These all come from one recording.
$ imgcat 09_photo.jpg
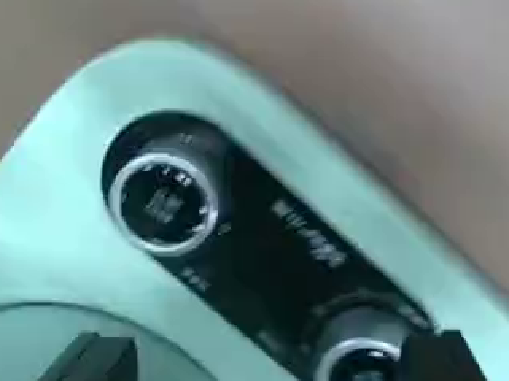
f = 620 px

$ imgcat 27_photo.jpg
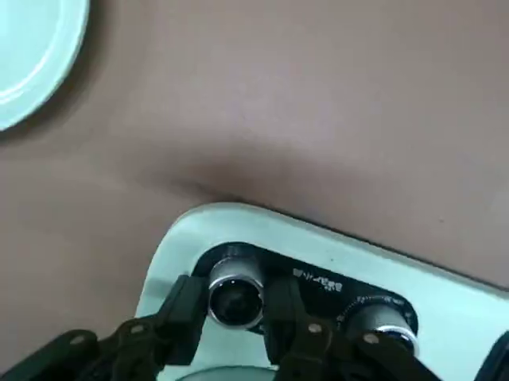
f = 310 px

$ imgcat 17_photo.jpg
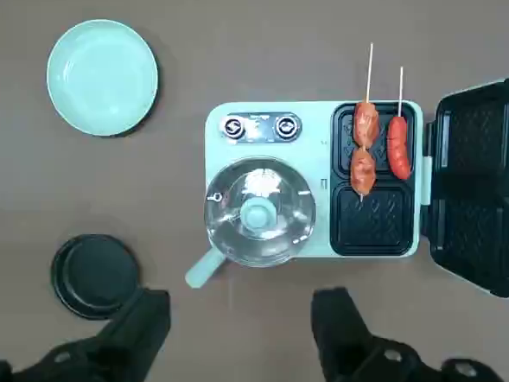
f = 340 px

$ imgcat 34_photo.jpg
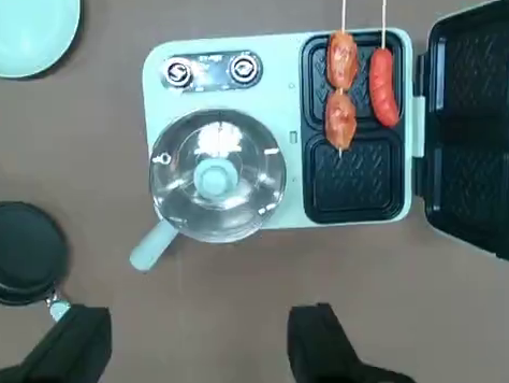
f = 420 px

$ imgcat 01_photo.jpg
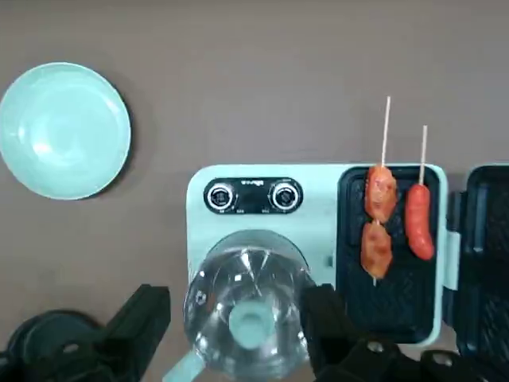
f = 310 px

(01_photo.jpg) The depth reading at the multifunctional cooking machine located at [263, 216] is seventeen inches.
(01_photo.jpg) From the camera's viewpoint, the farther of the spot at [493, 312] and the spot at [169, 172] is the spot at [169, 172].
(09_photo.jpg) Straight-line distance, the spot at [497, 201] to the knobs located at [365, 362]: four inches.
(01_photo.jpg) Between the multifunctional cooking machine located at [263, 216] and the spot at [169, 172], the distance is seven inches.
